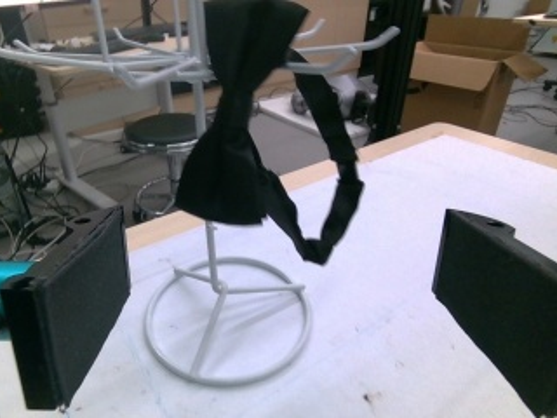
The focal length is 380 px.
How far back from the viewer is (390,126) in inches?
62.17

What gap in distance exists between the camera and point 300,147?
7.706 ft

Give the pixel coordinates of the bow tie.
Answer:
[241, 122]

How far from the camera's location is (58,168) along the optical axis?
6.043ft

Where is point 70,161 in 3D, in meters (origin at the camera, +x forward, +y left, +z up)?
(1.639, 0.948, 0.219)

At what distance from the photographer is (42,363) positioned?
6.0 centimetres

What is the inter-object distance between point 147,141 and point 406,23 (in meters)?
1.007

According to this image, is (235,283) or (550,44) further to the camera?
(550,44)

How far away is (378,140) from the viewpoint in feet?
5.300

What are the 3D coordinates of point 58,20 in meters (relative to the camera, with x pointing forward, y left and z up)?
(1.906, 1.176, 1.011)

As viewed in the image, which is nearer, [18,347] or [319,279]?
[18,347]

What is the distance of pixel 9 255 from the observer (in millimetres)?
1286

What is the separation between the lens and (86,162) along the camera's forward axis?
6.639 feet

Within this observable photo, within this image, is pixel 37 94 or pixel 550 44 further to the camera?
pixel 550 44

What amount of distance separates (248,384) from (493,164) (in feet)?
1.626

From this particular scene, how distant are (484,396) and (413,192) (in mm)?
280

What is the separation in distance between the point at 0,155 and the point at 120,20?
122.0 centimetres

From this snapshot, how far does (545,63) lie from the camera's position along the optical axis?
4.165m
